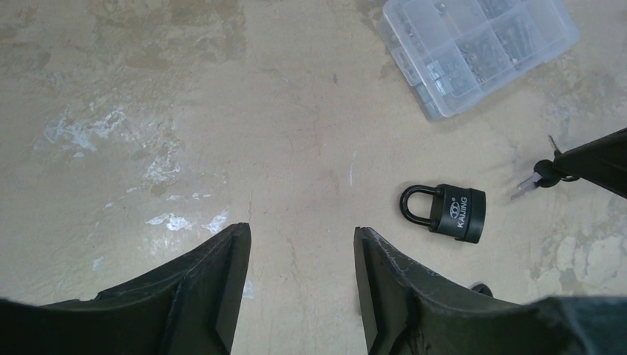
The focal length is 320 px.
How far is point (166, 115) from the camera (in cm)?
30.3
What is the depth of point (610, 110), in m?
0.413
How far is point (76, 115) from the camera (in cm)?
28.7
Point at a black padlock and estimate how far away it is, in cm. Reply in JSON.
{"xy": [455, 220], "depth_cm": 32.4}
